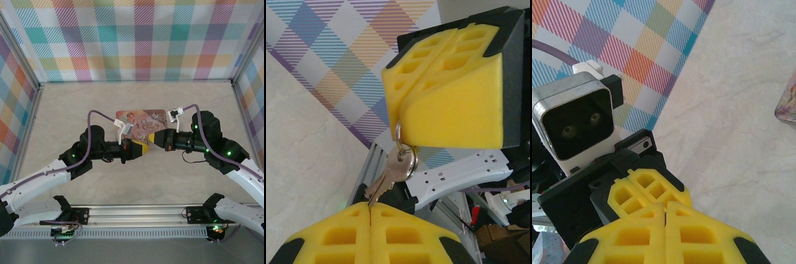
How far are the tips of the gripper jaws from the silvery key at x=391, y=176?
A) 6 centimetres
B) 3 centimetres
B
